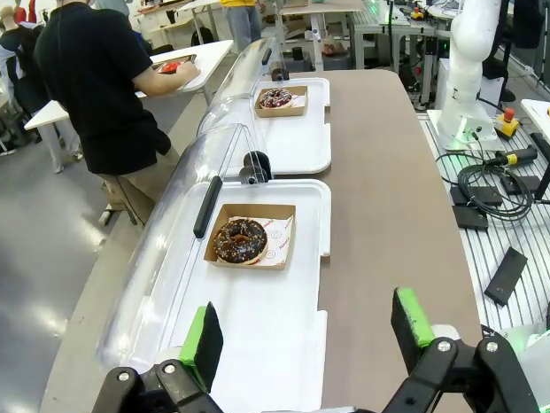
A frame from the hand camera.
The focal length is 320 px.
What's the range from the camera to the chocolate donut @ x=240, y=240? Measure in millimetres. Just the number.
549
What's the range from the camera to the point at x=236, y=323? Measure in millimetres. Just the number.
467
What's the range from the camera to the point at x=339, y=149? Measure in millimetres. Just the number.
730
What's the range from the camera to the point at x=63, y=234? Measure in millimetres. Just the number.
1961
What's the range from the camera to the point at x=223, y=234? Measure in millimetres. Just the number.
552
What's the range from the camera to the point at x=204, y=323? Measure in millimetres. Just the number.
116
